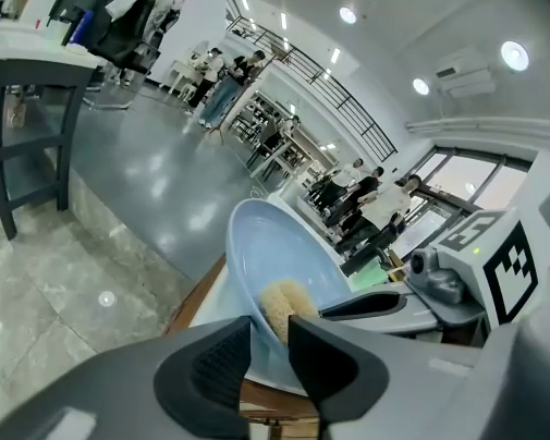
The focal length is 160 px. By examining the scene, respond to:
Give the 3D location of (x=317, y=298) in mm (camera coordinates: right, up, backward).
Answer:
(64, -116, -224)

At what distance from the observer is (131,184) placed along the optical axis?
746 millimetres

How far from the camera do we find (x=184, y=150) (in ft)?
4.82

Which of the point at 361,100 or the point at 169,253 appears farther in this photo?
the point at 361,100

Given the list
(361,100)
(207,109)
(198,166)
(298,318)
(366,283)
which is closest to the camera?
(298,318)

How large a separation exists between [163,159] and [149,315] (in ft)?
3.68

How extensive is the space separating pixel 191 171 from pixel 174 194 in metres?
0.42

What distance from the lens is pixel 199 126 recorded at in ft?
7.69

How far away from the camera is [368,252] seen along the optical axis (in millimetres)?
413

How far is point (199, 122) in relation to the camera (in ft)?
8.06

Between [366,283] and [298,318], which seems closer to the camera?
[298,318]

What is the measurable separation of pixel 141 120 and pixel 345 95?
5370 mm

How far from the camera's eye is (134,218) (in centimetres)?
62.4

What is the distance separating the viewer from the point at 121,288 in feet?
1.79

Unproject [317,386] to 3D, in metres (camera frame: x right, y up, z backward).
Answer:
(0.027, -0.097, -0.067)

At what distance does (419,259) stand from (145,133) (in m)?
1.92

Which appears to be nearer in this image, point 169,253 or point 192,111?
point 169,253

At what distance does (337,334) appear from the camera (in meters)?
0.07

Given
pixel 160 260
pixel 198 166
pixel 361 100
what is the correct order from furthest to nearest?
pixel 361 100 > pixel 198 166 > pixel 160 260

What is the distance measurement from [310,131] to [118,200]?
5.46 metres

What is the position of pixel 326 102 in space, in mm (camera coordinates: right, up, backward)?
(1530, 3522, -4376)

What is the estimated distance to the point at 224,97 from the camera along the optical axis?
2266mm

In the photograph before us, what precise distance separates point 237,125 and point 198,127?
2232 millimetres
